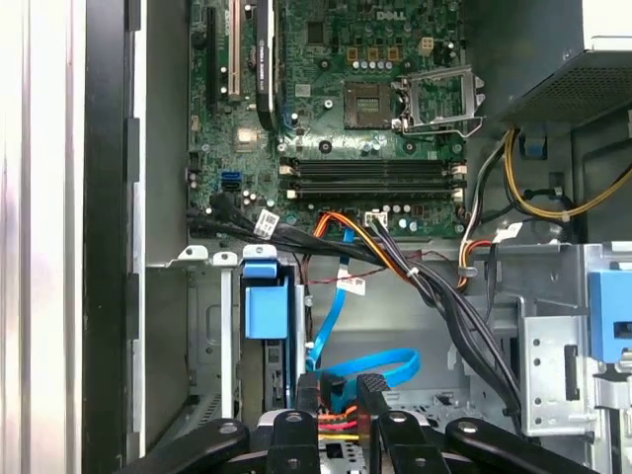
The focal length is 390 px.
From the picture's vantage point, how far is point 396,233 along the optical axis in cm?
34.5

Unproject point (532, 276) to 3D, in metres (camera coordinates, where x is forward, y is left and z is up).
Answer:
(0.248, -0.140, -0.023)

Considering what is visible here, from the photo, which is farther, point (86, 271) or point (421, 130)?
point (421, 130)

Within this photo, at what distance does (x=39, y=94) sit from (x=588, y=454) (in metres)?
0.496

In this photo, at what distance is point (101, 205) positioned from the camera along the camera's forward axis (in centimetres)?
18.3

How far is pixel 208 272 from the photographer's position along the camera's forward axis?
1.158ft

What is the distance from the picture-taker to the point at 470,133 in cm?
32.9

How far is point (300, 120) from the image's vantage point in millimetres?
347

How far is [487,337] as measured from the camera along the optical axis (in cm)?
25.4

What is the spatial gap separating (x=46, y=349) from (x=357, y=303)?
11.25 inches

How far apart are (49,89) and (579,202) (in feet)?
1.644

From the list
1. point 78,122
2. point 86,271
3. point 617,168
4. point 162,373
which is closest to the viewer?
point 86,271

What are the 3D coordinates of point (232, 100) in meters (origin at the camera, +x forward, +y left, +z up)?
(0.342, 0.071, 0.124)

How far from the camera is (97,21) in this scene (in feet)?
0.610

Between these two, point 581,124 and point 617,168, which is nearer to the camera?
point 617,168

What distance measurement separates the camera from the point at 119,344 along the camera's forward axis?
0.598ft

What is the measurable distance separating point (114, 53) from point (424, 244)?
27.4cm

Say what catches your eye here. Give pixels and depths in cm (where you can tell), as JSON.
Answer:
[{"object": "blue data cable", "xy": [379, 357]}, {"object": "disk", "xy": [268, 309], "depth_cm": 20.1}]
